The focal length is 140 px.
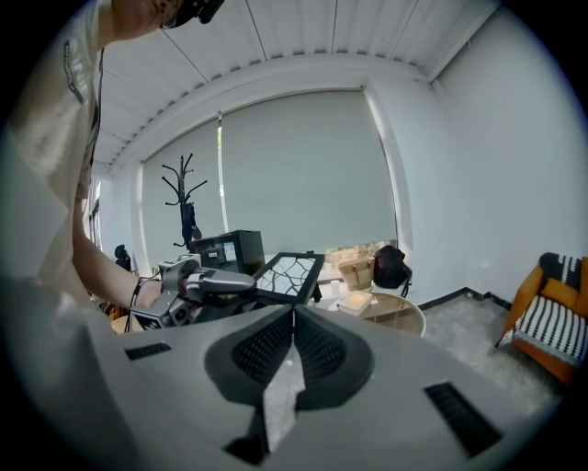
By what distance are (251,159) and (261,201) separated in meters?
0.45

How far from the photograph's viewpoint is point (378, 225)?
1.19 metres

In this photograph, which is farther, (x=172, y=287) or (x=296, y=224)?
(x=296, y=224)

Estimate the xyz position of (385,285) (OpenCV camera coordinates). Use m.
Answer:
(0.771, 0.431, 1.021)

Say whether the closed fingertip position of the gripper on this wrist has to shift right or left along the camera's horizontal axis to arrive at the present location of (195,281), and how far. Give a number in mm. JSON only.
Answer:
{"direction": "left", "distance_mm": 137}

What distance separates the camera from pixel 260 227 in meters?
1.29

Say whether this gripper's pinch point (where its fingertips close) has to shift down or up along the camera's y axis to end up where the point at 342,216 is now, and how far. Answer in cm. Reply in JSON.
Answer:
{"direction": "up", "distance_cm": 22.0}

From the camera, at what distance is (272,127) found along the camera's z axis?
119.5 cm

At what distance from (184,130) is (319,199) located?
195.4 centimetres

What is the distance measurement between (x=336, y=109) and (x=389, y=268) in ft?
5.27

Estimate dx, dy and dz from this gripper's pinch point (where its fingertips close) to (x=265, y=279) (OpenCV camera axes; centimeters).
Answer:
(-4.4, 2.2, 12.0)

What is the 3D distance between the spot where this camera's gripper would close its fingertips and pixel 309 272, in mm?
138

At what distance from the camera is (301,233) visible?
49.49 inches

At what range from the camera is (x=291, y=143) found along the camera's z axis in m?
1.19

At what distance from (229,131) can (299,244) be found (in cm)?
145.5

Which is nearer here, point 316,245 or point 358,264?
point 358,264

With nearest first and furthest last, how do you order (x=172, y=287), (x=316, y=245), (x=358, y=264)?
1. (x=172, y=287)
2. (x=358, y=264)
3. (x=316, y=245)

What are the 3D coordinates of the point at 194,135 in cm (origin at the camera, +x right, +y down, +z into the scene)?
(-125.1, -123.7, 127.7)

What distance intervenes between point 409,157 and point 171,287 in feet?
5.16

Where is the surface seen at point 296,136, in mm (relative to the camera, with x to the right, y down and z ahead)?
(13, -959, 1184)

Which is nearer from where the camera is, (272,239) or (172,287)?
(172,287)

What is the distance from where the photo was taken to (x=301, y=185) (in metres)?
1.22

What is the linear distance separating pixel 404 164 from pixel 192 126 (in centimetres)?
237.9

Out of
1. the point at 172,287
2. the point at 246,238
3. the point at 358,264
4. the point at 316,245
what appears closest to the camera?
the point at 172,287

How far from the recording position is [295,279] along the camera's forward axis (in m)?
0.23

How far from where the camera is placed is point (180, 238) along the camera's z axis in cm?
139.1

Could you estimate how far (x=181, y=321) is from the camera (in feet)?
0.46
